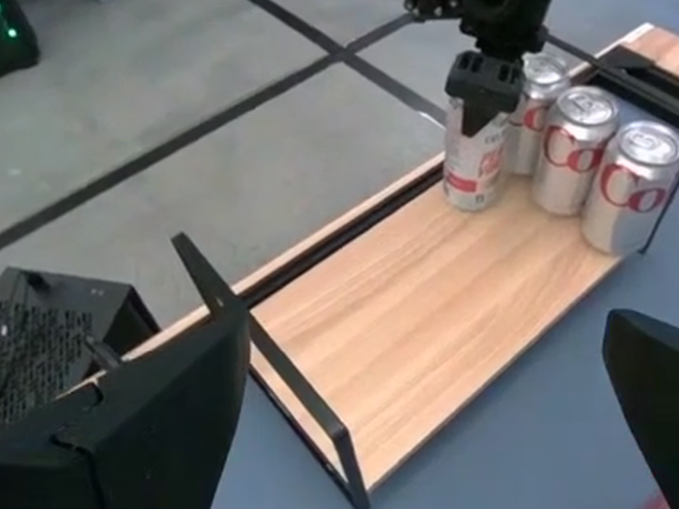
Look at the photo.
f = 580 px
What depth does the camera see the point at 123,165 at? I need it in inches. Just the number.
78.4

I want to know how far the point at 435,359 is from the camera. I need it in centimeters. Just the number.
50.9

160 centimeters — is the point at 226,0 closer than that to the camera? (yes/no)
no

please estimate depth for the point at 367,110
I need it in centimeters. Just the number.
207.4

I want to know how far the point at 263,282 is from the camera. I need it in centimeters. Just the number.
60.2

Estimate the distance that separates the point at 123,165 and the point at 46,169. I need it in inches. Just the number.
10.5

